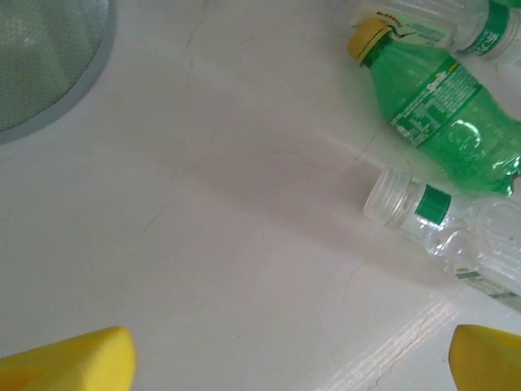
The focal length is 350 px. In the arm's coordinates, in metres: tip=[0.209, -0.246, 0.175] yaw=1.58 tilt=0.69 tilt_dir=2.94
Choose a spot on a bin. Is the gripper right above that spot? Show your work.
Bin: pixel (40, 62)
Spot straight below the gripper: (254, 312)
Offset right in the image ≈ -0.134 m
Offset up in the image ≈ 0.150 m
Image right, in the arm's axes = (cos(yaw), sin(yaw)) = (cos(1.58), sin(1.58)) = (-0.009, 1.000)
Image up, in the arm's axes = (-sin(yaw), cos(yaw)) = (-1.000, -0.009)
Move = offset right × image right + offset up × image up = -0.134 × (-0.009, 1.000) + 0.150 × (-1.000, -0.009) = (-0.149, -0.135) m
Goal = tip + move = (0.209, -0.246) + (-0.149, -0.135) = (0.060, -0.381) m
Length of the move = √((-0.149)² + (-0.135)²) = 0.201 m
Lined up (within 0.02 m)? 0.201 ≥ 0.02, so no
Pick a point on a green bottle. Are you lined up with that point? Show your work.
Green bottle: pixel (450, 117)
Spot straight below the gripper: (254, 312)
Offset right in the image ≈ 0.126 m
Offset up in the image ≈ 0.127 m
Image right, in the arm's axes = (cos(yaw), sin(yaw)) = (cos(1.58), sin(1.58)) = (-0.009, 1.000)
Image up, in the arm's axes = (-sin(yaw), cos(yaw)) = (-1.000, -0.009)
Move = offset right × image right + offset up × image up = 0.126 × (-0.009, 1.000) + 0.127 × (-1.000, -0.009) = (-0.128, 0.125) m
Goal = tip + move = (0.209, -0.246) + (-0.128, 0.125) = (0.081, -0.121) m
Length of the move = √((-0.128)² + 0.125²) = 0.179 m
Lined up (within 0.02 m)? 0.179 ≥ 0.02, so no
